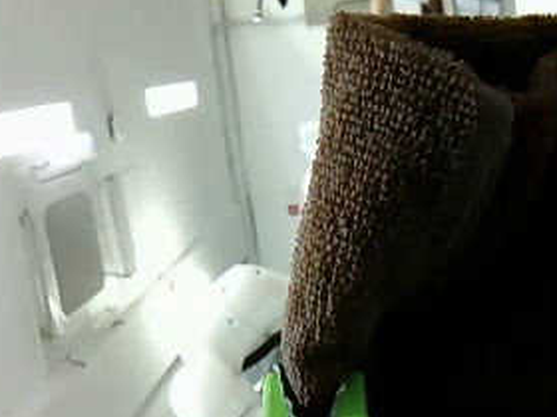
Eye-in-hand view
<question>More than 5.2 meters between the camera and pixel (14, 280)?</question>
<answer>nope</answer>
